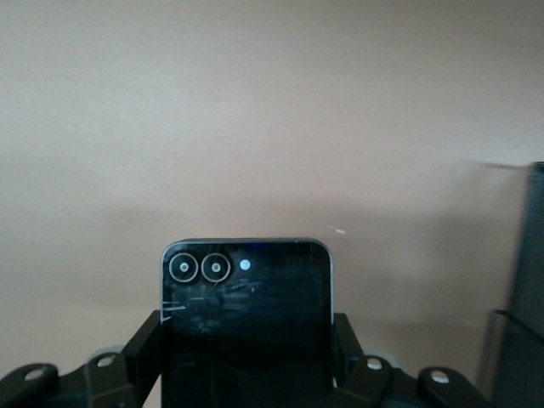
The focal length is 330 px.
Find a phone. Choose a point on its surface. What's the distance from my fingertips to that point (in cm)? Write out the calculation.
Where the fingertips would meet: at (252, 325), depth: about 16.4 cm
Phone: at (246, 303), depth: about 13.7 cm
Ahead = object depth - fingertip depth = 13.7 - 16.4 = -2.7 cm
Right of the fingertips: about -0.1 cm
Down from the fingertips: about -1.9 cm
Distance = sqrt(ahead^2 + right^2 + down^2) = sqrt((-2.7)^2 + (-0.1)^2 + (-1.9)^2) = 3.3 cm
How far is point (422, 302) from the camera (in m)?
0.29
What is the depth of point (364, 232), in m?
0.29
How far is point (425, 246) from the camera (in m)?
0.29
